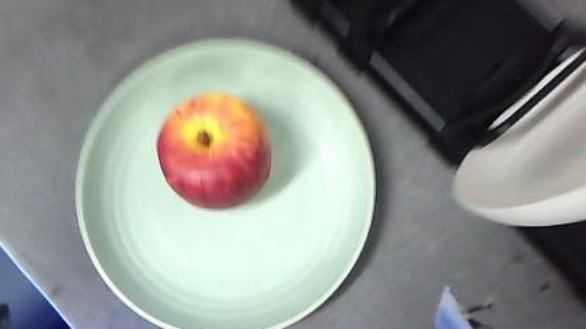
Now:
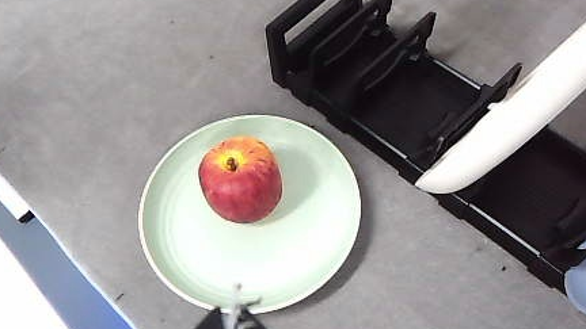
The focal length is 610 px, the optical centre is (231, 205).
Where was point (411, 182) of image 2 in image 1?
[444, 160]
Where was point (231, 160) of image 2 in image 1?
[203, 134]
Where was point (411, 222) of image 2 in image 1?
[436, 214]
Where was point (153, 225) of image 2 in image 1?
[98, 196]
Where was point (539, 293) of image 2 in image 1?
[583, 324]
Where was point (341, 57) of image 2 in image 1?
out of view
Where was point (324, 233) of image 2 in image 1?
[323, 225]
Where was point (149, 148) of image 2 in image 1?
[91, 75]
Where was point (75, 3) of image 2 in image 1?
out of view
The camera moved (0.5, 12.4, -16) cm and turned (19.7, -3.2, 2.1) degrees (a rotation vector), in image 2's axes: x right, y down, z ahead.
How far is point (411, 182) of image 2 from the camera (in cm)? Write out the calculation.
Match in image 1: (444, 160)
Lens distortion: small
With the camera's turn undone = (444, 160) rotated by (-19.7, 3.2, -2.1) degrees = (493, 366)
Disparity in y = 366 - 182 = 184 px
Pixels from centre = 366 - 205 = 161 px
Depth = (focal length × move down - pixels from centre × move ahead) / disparity = (610 × 12.4 - 161 × (-16)) / 184 = (7564 - (-2576)) / 184 = 10140 / 184 = 55.1 cm
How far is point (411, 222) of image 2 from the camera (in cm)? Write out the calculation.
Match in image 1: (436, 214)
Lens distortion: small
With the camera's turn undone = (436, 214) rotated by (-19.7, 3.2, -2.1) degrees = (494, 427)
Disparity in y = 427 - 222 = 205 px
Pixels from centre = 427 - 205 = 222 px
Depth = (focal length × move down - pixels from centre × move ahead) / disparity = (610 × 12.4 - 222 × (-16)) / 205 = (7564 - (-3552)) / 205 = 11116 / 205 = 54.2 cm
